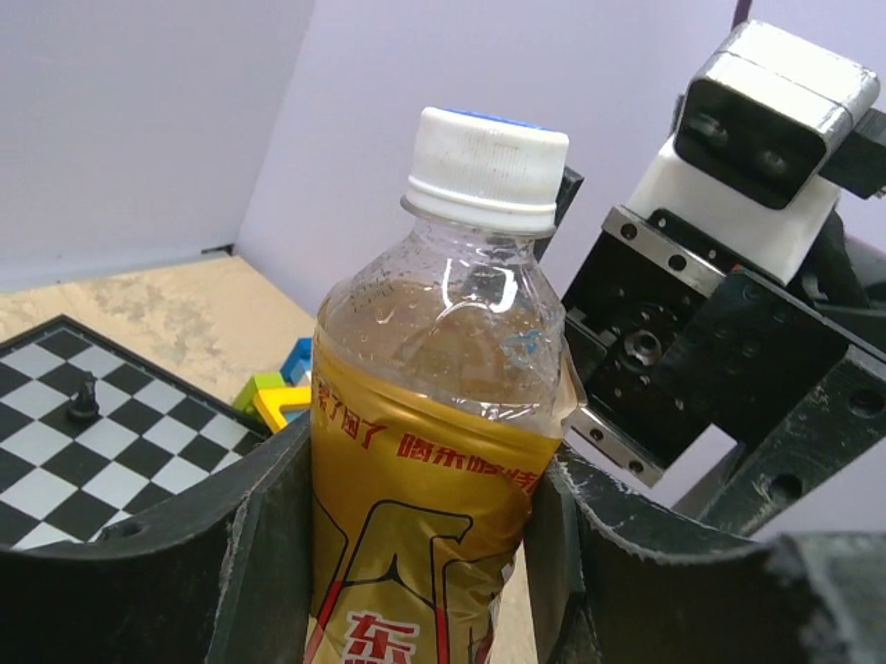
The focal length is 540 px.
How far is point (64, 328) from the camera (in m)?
0.543
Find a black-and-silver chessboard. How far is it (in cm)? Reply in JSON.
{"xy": [75, 477], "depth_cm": 43.0}
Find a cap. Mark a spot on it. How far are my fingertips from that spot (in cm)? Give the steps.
Where the fingertips would meet: at (421, 425), depth ≈ 14.8 cm
Cap: at (487, 172), depth ≈ 9.8 cm
Ahead = object depth - fingertip depth = 9.8 - 14.8 = -5.0 cm
Right of the fingertips ≈ 1.5 cm
Down from the fingertips ≈ -5.4 cm
Total distance = √(ahead² + right² + down²) = √((-5.0)² + 1.5² + (-5.4)²) = 7.5 cm
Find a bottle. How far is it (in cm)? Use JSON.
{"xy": [445, 386], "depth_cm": 9.6}
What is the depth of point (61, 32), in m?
0.502
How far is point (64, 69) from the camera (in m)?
0.521
